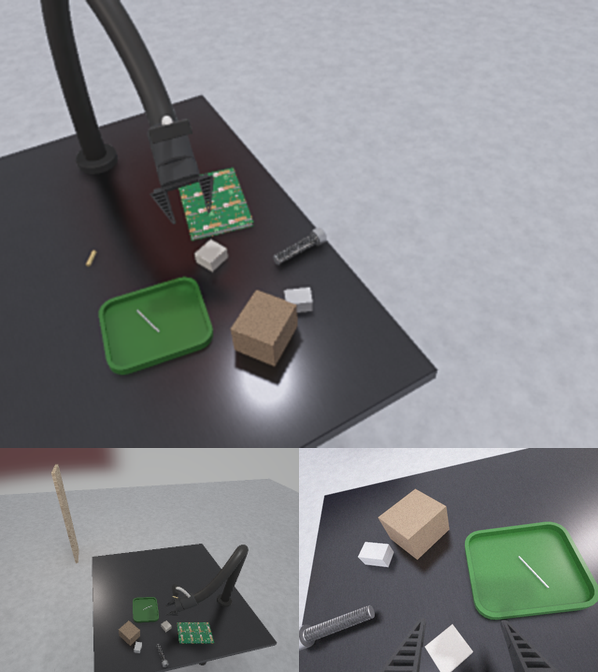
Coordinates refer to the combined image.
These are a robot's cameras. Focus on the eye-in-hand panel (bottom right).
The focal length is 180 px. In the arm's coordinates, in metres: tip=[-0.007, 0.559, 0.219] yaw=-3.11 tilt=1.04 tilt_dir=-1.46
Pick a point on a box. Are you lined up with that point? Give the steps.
Box: at (416, 522)
Going straight down, the gripper lands at: (465, 641)
Offset right in the image ~ -0.070 m
Offset up in the image ~ 0.162 m
Image right, in the arm's axes = (cos(yaw), sin(yaw)) = (cos(-3.11), sin(-3.11)) = (-1.000, -0.032)
Image up, in the arm's axes = (-sin(yaw), cos(yaw)) = (0.032, -1.000)
Move = offset right * image right + offset up * image up = -0.070 * (-1.000, -0.032) + 0.162 * (0.032, -1.000) = (0.075, -0.160) m
Goal = tip + move = (-0.007, 0.559) + (0.075, -0.160) = (0.068, 0.399) m
Length of the move = sqrt(0.075**2 + (-0.160)**2) = 0.177 m
Lined up (within 0.02 m)? 0.177 >= 0.02, so no
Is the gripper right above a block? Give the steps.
Block: at (448, 649)
Going straight down, the gripper lands at: (465, 641)
Offset right in the image ~ -0.020 m
Offset up in the image ~ -0.011 m
Image right, in the arm's axes = (cos(yaw), sin(yaw)) = (cos(-3.11), sin(-3.11)) = (-1.000, -0.032)
Image up, in the arm's axes = (-sin(yaw), cos(yaw)) = (0.032, -1.000)
Move = offset right * image right + offset up * image up = -0.020 * (-1.000, -0.032) + (-0.011) * (0.032, -1.000) = (0.020, 0.012) m
Goal = tip + move = (-0.007, 0.559) + (0.020, 0.012) = (0.013, 0.571) m
Length of the move = sqrt(0.020**2 + 0.012**2) = 0.023 m
Lined up (within 0.02 m)? 0.023 >= 0.02, so no
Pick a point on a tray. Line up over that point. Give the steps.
Tray: at (516, 583)
Going straight down, the gripper lands at: (465, 641)
Offset right in the image ~ 0.081 m
Offset up in the image ~ 0.081 m
Image right, in the arm's axes = (cos(yaw), sin(yaw)) = (cos(-3.11), sin(-3.11)) = (-1.000, -0.032)
Image up, in the arm's axes = (-sin(yaw), cos(yaw)) = (0.032, -1.000)
Move = offset right * image right + offset up * image up = 0.081 * (-1.000, -0.032) + 0.081 * (0.032, -1.000) = (-0.078, -0.084) m
Goal = tip + move = (-0.007, 0.559) + (-0.078, -0.084) = (-0.085, 0.475) m
Length of the move = sqrt((-0.078)**2 + (-0.084)**2) = 0.115 m
Lined up already (within 0.02 m)? 0.115 >= 0.02, so no
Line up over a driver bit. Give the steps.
Driver bit: at (533, 572)
Going straight down, the gripper lands at: (465, 641)
Offset right in the image ~ 0.108 m
Offset up in the image ~ 0.098 m
Image right, in the arm's axes = (cos(yaw), sin(yaw)) = (cos(-3.11), sin(-3.11)) = (-1.000, -0.032)
Image up, in the arm's axes = (-sin(yaw), cos(yaw)) = (0.032, -1.000)
Move = offset right * image right + offset up * image up = 0.108 * (-1.000, -0.032) + 0.098 * (0.032, -1.000) = (-0.105, -0.101) m
Goal = tip + move = (-0.007, 0.559) + (-0.105, -0.101) = (-0.112, 0.458) m
Length of the move = sqrt((-0.105)**2 + (-0.101)**2) = 0.146 m
Lined up already (within 0.02 m)? 0.146 >= 0.02, so no
